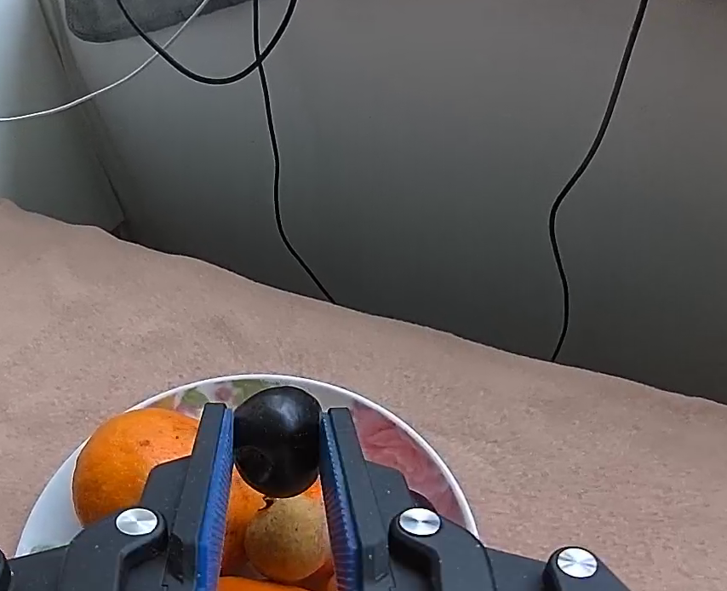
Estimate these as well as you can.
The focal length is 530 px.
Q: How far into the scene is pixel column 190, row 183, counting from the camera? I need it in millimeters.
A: Close to 484 millimeters.
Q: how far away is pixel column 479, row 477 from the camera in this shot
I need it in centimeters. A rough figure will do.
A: The depth is 21 centimeters.
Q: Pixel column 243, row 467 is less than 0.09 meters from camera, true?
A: no
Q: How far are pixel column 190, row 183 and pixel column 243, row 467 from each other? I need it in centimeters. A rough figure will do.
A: Roughly 42 centimeters in a straight line.
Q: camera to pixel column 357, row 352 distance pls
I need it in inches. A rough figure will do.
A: Roughly 11 inches from the viewpoint.
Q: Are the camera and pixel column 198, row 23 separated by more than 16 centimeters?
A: yes
